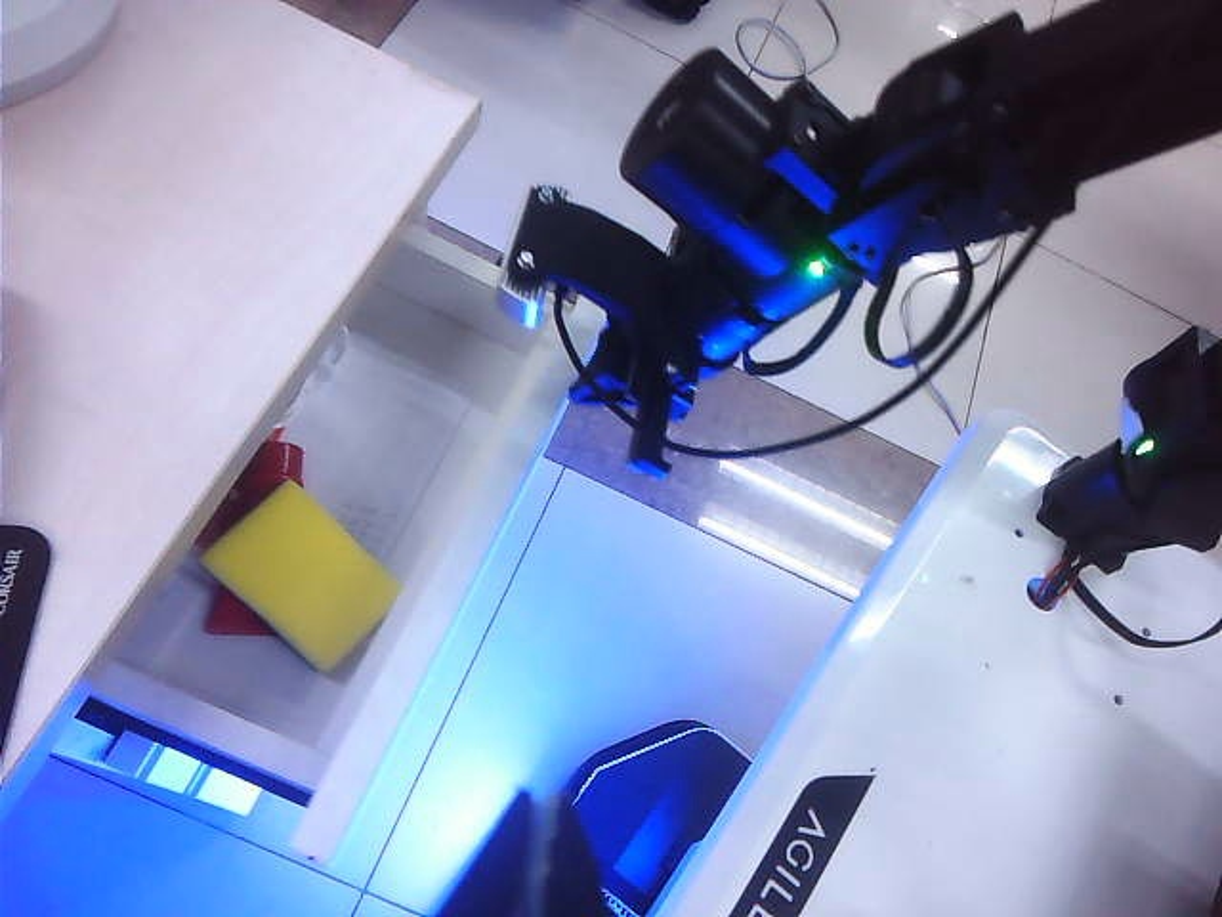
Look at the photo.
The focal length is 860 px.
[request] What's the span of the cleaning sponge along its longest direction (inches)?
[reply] The length of the cleaning sponge is about 3.9 in.
